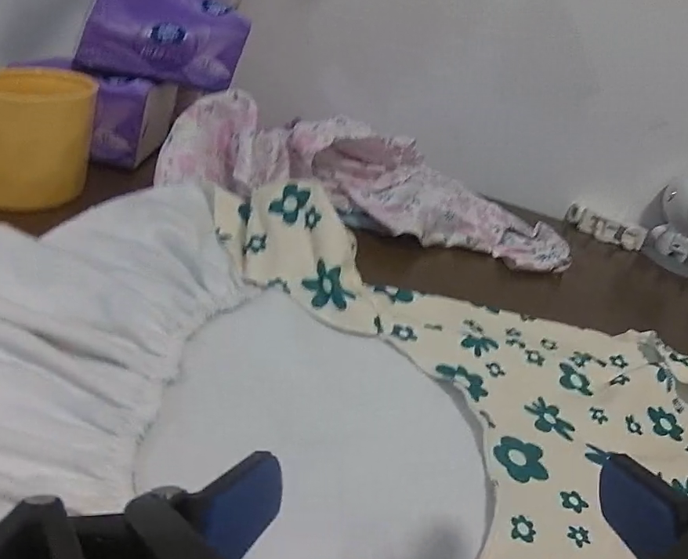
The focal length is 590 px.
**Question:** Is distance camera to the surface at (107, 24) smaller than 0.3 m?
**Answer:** no

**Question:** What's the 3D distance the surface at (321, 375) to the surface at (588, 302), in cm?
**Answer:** It comes to 31.0 cm.

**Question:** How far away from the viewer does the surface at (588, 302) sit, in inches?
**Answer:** Its depth is about 19.3 in.

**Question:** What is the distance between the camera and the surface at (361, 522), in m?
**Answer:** About 0.207 m from the camera.

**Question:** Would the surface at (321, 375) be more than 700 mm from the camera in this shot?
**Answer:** no

